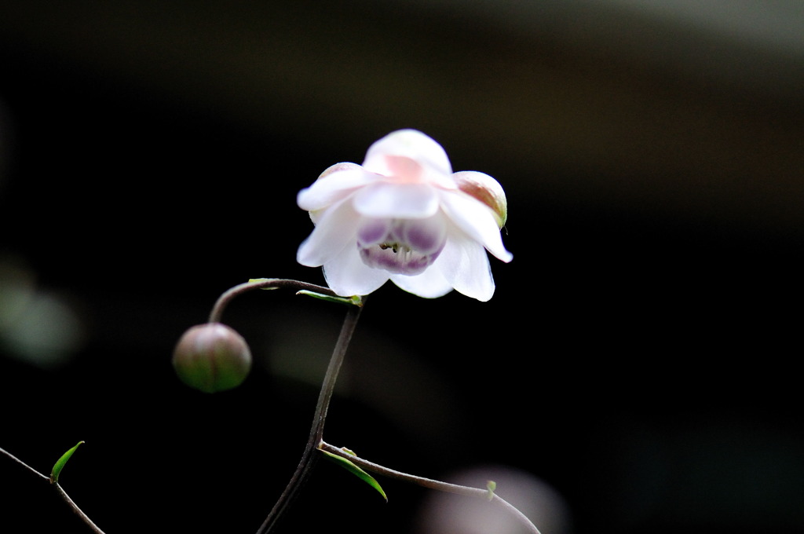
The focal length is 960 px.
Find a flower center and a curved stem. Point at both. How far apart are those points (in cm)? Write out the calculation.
Flower center: at (401, 243), depth: about 14.8 cm
Curved stem: at (262, 287), depth: about 14.4 cm
Offset in the image plane: about 2.2 cm
Depth offset = 14.8 - 14.4 = 0.4 cm
Distance = sqrt(offset in the image plane^2 + depth offset^2) = sqrt(2.2^2 + 0.4^2) = 2.2 cm
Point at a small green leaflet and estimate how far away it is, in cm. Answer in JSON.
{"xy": [334, 299], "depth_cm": 14.7}
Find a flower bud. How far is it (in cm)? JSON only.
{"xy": [211, 358], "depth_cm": 15.2}
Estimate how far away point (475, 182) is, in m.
0.144
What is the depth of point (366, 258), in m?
0.151
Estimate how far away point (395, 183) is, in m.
0.142
